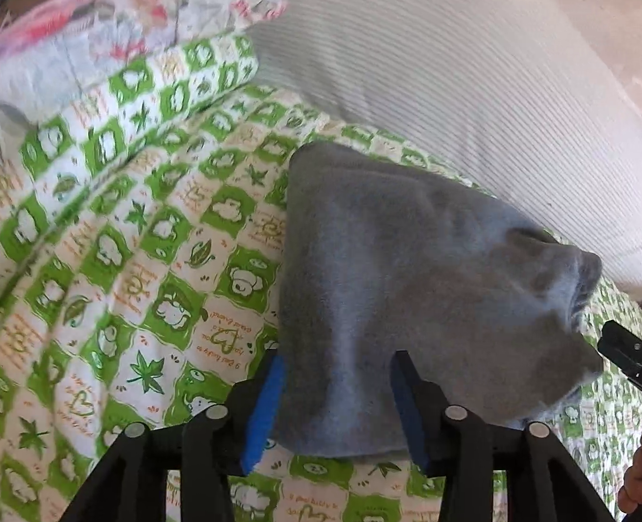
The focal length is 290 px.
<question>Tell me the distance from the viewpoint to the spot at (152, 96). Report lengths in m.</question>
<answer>0.195 meters.</answer>
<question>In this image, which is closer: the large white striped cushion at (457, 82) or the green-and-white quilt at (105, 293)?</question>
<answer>The green-and-white quilt.</answer>
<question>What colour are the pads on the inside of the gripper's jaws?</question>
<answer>The pads on the inside of the jaws are blue.</answer>
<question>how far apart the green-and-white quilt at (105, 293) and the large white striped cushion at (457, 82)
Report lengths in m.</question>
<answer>0.460 meters.</answer>
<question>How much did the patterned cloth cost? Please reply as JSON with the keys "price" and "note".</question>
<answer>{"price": null, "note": "The photo doesn't show what the cloth cost, so I can't tell."}</answer>
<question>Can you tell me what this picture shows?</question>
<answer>A black gripper with blue pads is held over a folded grey piece of soft fabric lying on a green and white patterned cloth, with a pale striped fabric surface behind it.</answer>
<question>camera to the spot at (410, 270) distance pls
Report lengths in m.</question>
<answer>0.181 meters.</answer>
